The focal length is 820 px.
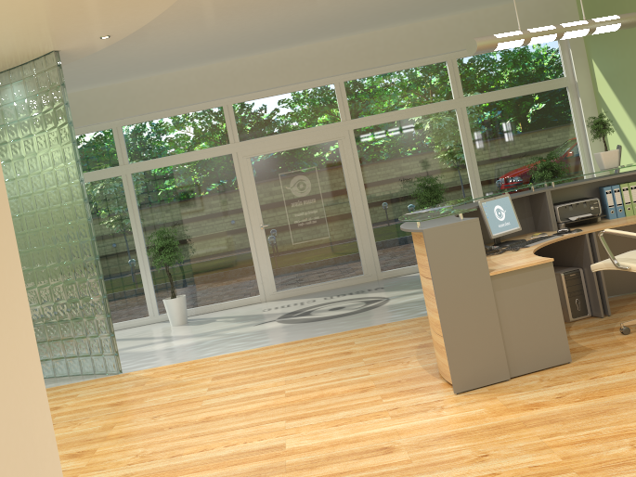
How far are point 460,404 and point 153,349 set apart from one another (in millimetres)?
5145

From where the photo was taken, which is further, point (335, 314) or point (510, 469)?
point (335, 314)

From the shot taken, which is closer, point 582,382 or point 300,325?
point 582,382

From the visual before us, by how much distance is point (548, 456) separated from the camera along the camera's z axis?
4059 mm

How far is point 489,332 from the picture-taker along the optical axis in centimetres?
544

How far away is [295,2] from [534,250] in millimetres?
4177

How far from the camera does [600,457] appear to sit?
3.94 meters

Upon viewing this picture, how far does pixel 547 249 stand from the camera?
734cm

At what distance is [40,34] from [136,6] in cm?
100

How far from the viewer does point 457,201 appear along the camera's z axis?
6802mm

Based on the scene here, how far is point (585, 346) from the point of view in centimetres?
602

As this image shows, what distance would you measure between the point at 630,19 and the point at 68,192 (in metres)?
5.48

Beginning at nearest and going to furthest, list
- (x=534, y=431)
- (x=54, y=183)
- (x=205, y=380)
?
(x=534, y=431), (x=205, y=380), (x=54, y=183)

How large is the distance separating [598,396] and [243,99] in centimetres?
798

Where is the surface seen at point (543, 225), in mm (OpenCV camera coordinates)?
(1961, -114, 7355)

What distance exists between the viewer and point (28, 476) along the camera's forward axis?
274cm

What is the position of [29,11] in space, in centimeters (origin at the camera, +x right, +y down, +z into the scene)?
(-237, -186, 654)

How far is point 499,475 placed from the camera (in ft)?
12.9

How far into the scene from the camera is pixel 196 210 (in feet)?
38.9

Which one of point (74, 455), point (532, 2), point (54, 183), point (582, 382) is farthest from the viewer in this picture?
point (532, 2)

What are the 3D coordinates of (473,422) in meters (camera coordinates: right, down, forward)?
(0.87, 1.03, 4.76)

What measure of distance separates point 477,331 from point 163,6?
4083mm

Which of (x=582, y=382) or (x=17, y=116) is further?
(x=17, y=116)
